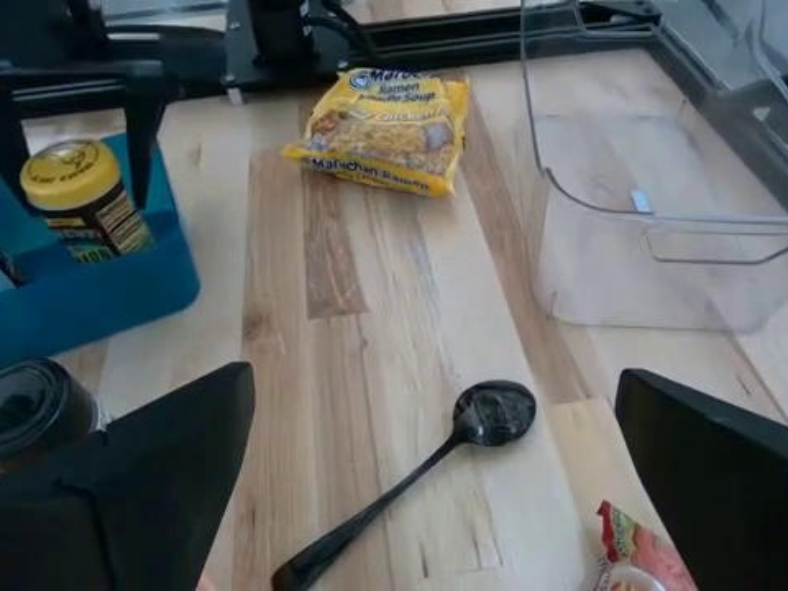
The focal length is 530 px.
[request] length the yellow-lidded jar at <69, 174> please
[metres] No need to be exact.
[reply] 0.07m
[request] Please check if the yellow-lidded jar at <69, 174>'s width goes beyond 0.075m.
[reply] no
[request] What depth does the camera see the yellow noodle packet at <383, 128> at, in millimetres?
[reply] 404mm
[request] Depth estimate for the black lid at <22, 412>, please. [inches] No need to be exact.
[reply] 8in
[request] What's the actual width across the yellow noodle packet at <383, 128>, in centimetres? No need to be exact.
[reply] 13cm
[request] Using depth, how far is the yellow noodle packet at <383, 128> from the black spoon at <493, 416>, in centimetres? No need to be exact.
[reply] 23cm
